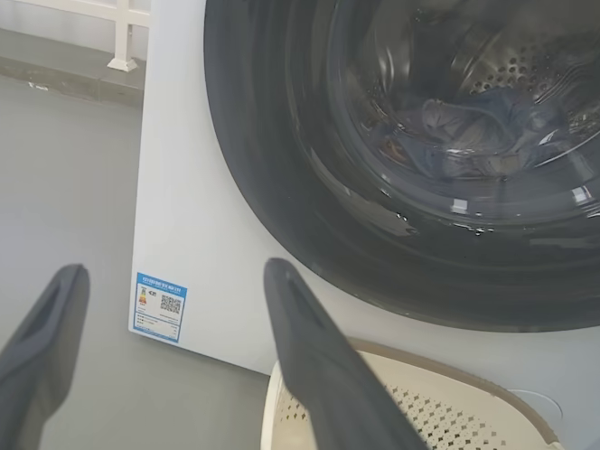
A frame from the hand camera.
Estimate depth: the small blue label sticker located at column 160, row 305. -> 21.6 inches
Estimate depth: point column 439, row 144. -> 20.5 inches
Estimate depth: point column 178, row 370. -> 22.8 inches
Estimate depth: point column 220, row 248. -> 19.2 inches
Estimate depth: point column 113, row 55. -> 48.5 inches
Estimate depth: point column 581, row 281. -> 16.8 inches
